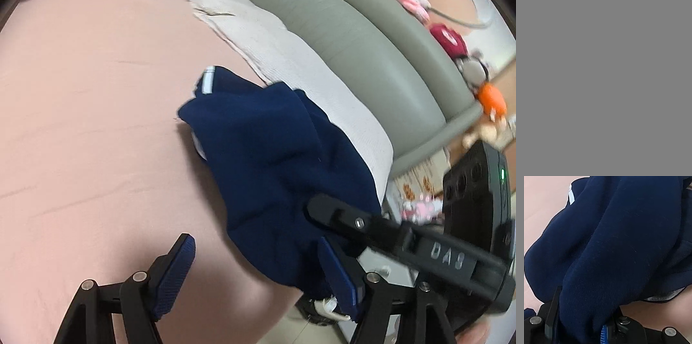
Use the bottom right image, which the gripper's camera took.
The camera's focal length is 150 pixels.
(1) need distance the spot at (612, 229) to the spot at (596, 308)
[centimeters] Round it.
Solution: The spot at (596, 308) lies at a distance from the spot at (612, 229) of about 5 cm.
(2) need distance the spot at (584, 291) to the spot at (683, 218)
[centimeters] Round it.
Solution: The spot at (683, 218) lies at a distance from the spot at (584, 291) of about 12 cm.
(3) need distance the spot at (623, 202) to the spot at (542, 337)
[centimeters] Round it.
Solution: The spot at (542, 337) lies at a distance from the spot at (623, 202) of about 10 cm.
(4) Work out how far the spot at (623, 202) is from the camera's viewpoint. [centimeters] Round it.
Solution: The spot at (623, 202) sits 11 cm from the camera.
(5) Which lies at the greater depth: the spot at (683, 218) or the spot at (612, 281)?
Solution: For the spot at (683, 218) versus the spot at (612, 281), the deeper object is the spot at (683, 218).
